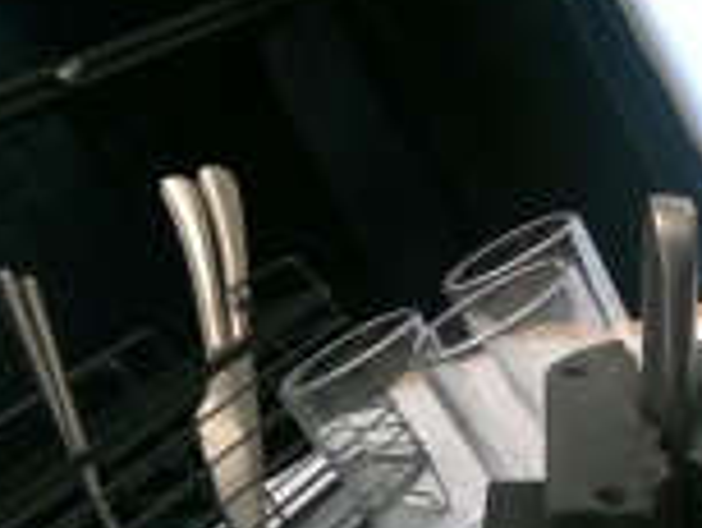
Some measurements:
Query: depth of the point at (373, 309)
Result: 1.7 meters.
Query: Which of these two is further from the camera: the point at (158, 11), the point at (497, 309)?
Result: The point at (158, 11).
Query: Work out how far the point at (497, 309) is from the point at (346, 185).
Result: 1.3 meters.
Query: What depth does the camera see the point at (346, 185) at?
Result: 1.7 meters.
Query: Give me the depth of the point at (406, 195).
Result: 1.7 meters.
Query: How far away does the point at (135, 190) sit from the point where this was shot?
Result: 1.5 meters.
